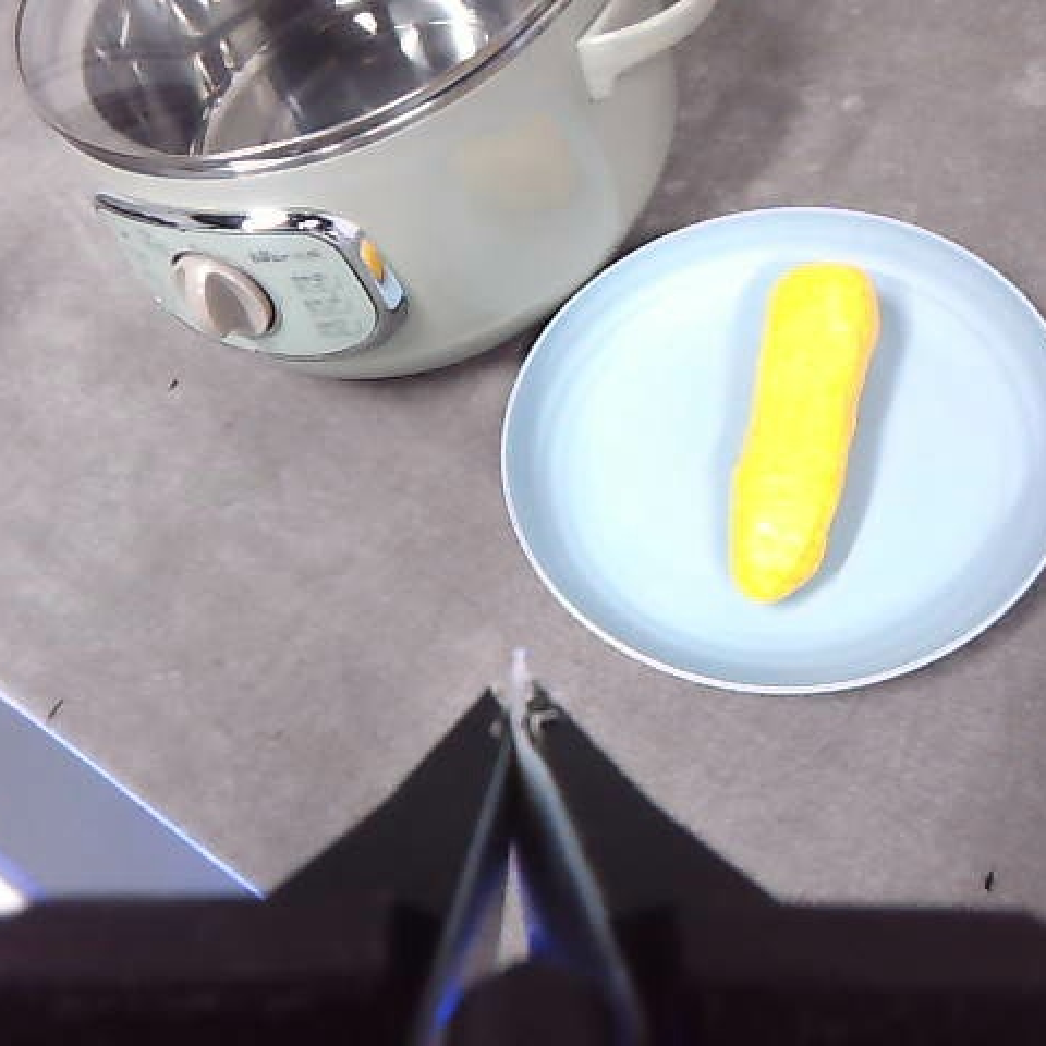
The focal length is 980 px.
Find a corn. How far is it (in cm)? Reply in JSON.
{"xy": [800, 426], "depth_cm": 33.6}
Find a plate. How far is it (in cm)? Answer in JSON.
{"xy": [609, 469], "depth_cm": 38.3}
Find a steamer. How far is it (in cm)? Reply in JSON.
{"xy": [456, 197], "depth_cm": 33.8}
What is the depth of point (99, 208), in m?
0.380
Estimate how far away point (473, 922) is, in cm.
9.6
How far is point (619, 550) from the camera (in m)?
0.367
